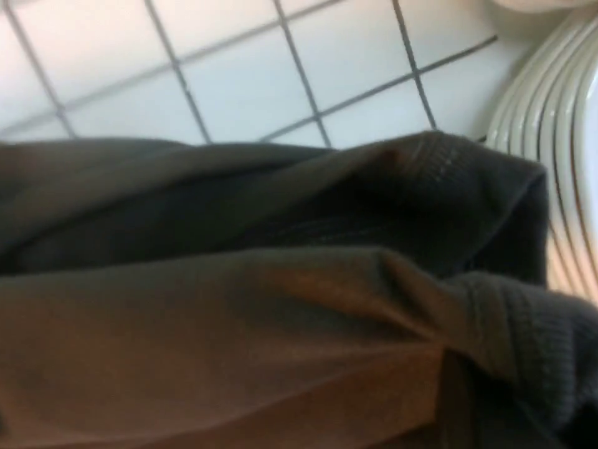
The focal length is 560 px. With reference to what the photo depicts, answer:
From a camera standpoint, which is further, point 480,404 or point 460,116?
point 460,116

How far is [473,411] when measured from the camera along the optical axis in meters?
0.081

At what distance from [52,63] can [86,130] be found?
25 millimetres

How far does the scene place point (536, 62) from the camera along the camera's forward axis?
10.15 inches

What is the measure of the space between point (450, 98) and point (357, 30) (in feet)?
0.171

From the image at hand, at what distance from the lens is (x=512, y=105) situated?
25.4 centimetres

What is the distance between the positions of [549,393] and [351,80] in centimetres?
17.6

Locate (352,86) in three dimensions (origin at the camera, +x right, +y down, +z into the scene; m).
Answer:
(0.022, -0.057, 0.235)

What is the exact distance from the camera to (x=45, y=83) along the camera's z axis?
0.201m

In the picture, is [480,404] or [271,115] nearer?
[480,404]

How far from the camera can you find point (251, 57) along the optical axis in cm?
22.0

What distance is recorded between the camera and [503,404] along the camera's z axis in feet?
0.271

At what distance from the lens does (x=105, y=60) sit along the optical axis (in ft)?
0.671

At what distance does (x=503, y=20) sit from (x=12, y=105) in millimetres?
203

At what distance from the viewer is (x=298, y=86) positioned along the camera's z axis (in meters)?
0.228

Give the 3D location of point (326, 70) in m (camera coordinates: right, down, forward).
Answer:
(0.011, -0.062, 0.230)

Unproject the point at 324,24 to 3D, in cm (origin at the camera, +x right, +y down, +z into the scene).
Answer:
(1.0, -7.9, 22.6)

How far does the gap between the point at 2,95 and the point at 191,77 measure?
0.066 m

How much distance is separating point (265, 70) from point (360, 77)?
4.1 cm

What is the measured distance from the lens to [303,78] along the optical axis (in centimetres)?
22.9
